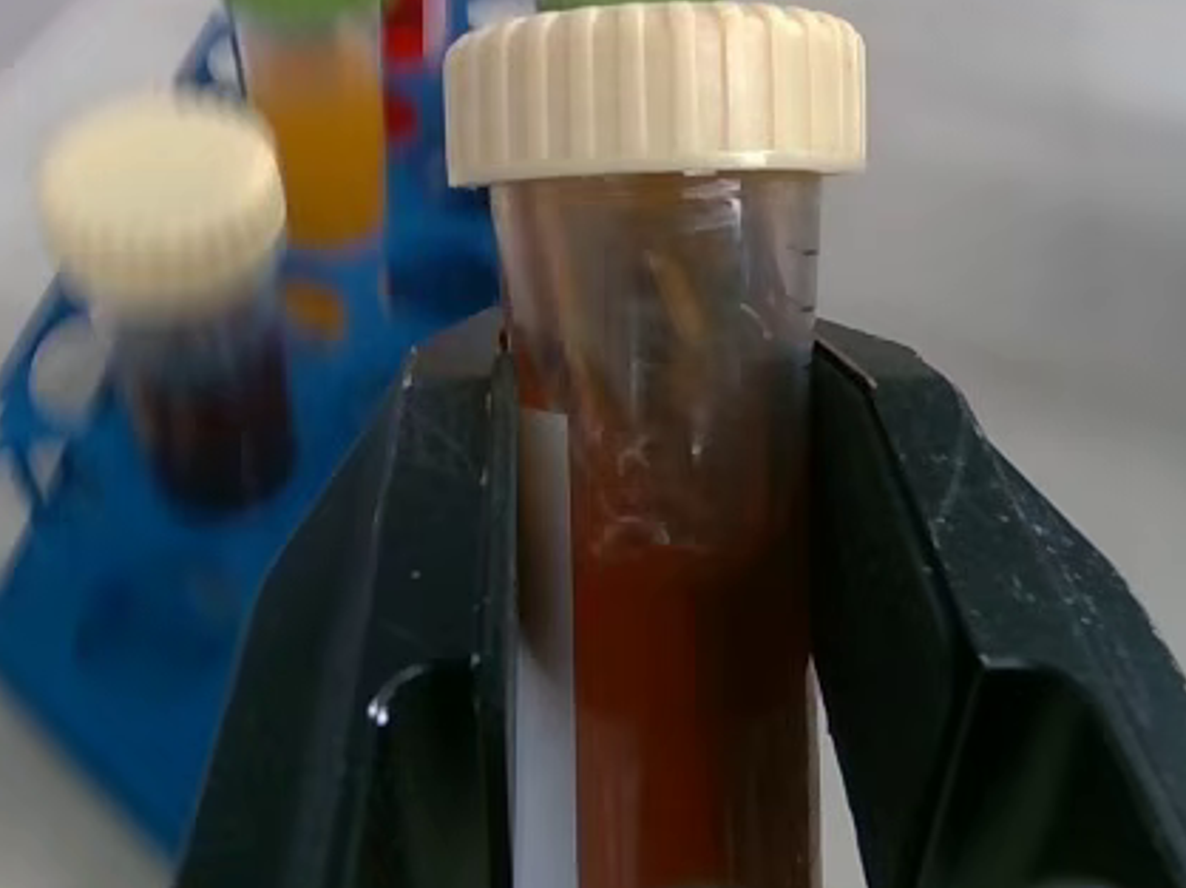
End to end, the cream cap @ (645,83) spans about 3.0 cm.
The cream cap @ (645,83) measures 1.1 cm across.
